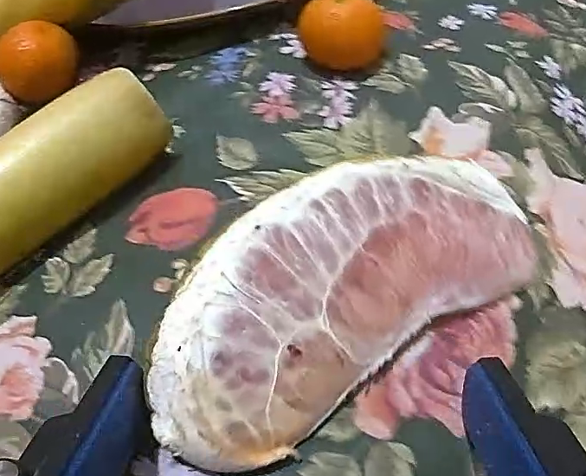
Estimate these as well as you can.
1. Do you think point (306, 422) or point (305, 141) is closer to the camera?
Point (306, 422).
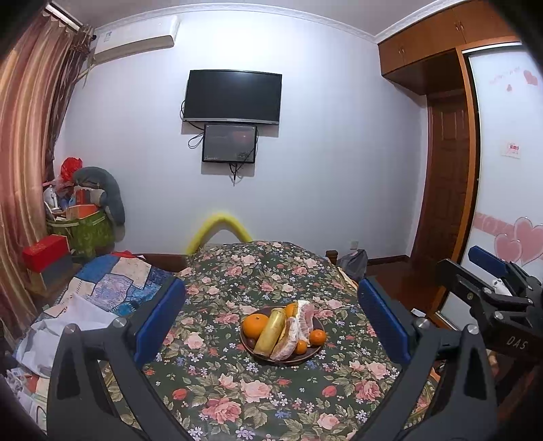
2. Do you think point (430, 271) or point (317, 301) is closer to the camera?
Point (317, 301).
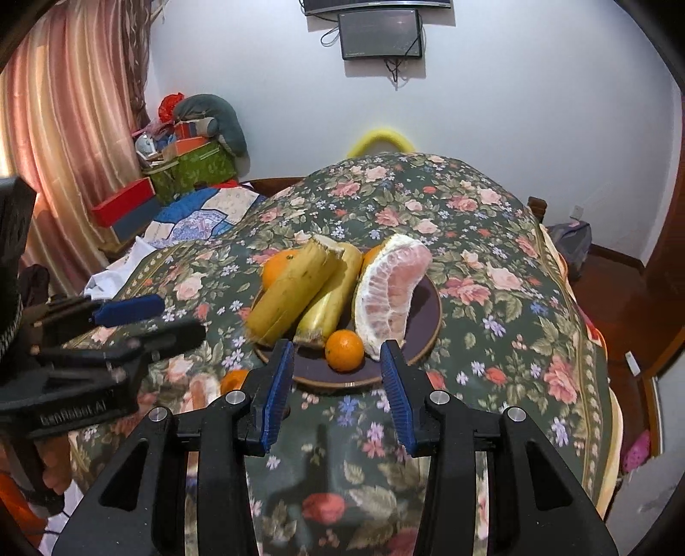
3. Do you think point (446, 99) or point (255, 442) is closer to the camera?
Point (255, 442).
